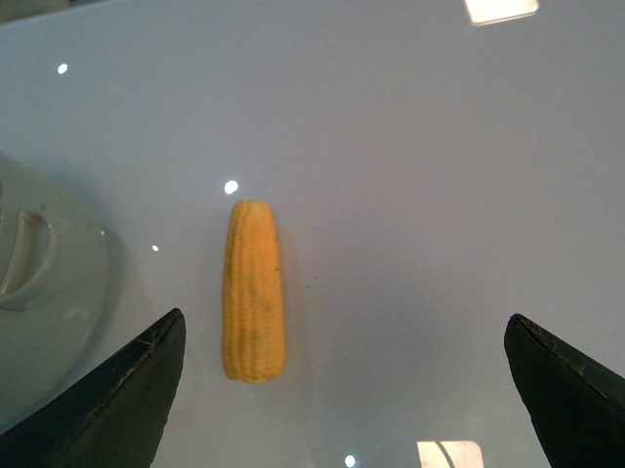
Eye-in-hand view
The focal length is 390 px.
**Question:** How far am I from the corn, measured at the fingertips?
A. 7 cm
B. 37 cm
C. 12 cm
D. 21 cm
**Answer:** D.

